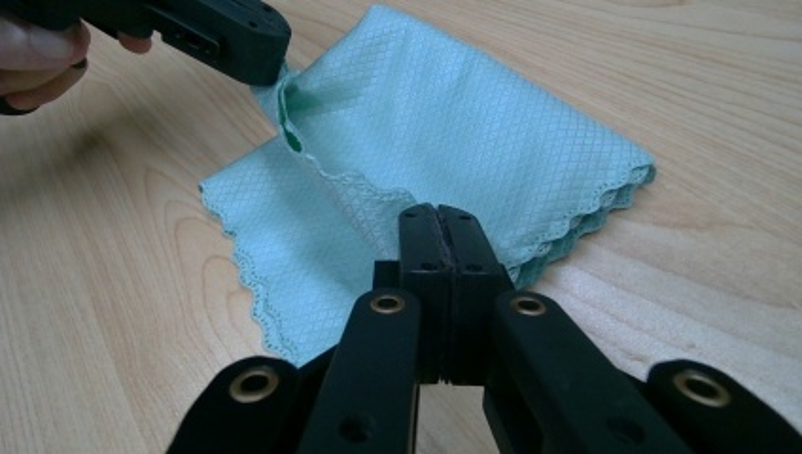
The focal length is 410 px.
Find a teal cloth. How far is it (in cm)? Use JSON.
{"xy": [413, 125], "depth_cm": 14.4}
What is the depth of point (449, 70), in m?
0.14
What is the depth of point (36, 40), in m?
0.13
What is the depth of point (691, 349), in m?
0.11
